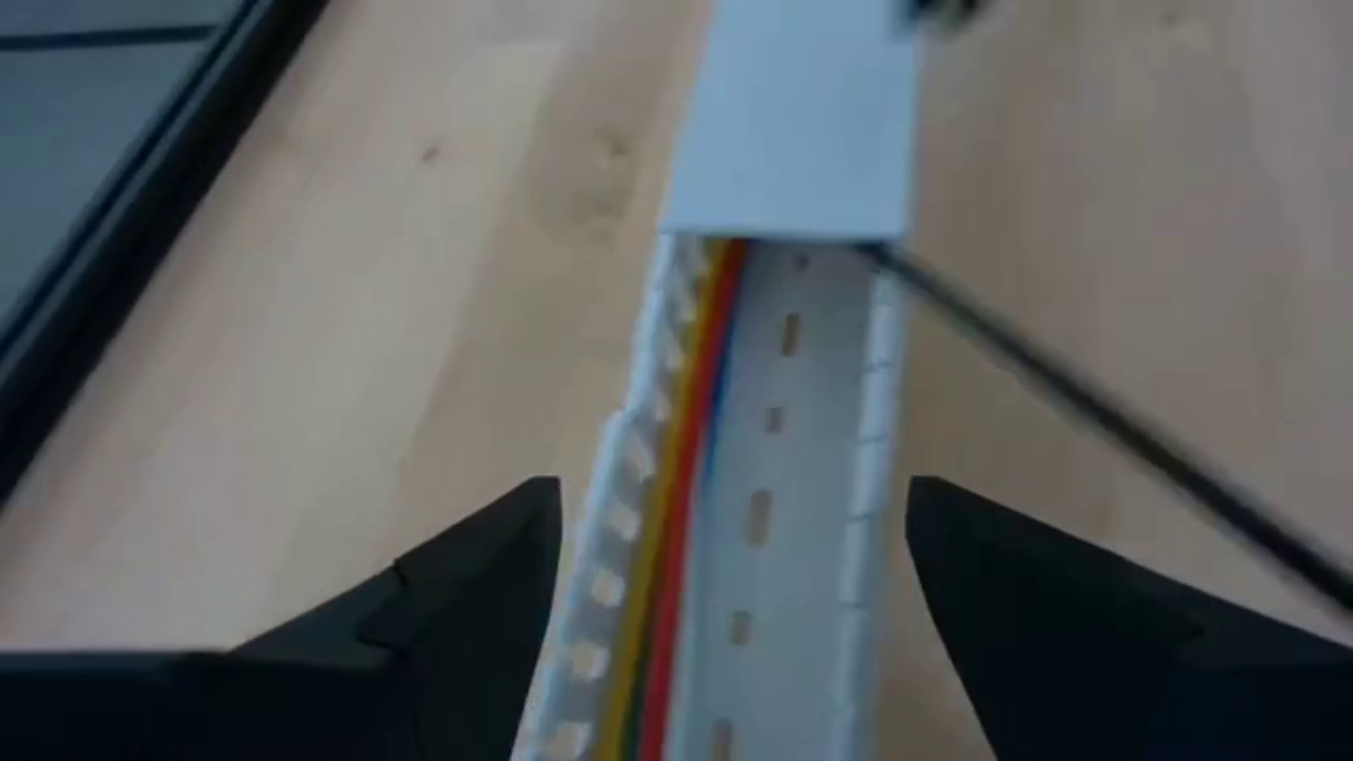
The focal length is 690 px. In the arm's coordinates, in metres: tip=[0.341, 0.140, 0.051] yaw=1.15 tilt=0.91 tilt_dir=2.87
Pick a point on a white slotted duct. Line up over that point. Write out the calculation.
White slotted duct: pixel (783, 402)
Going straight down, the gripper lands at: (768, 579)
Error right in the image ≈ 0.006 m
Error up in the image ≈ 0.038 m
Image right, in the arm's axes = (cos(yaw), sin(yaw)) = (cos(1.15), sin(1.15)) = (0.408, 0.913)
Image up, in the arm's axes = (-sin(yaw), cos(yaw)) = (-0.913, 0.408)
Move = error right × image right + error up × image up = 0.006 × (0.408, 0.913) + 0.038 × (-0.913, 0.408) = (-0.032, 0.021) m
New position = tip + move = (0.341, 0.140) + (-0.032, 0.021) = (0.309, 0.161) m
Distance to move = √((-0.032)² + 0.021²) = 0.038 m
Lined up before the move (within 0.02 m)? 0.038 ≥ 0.02, so no
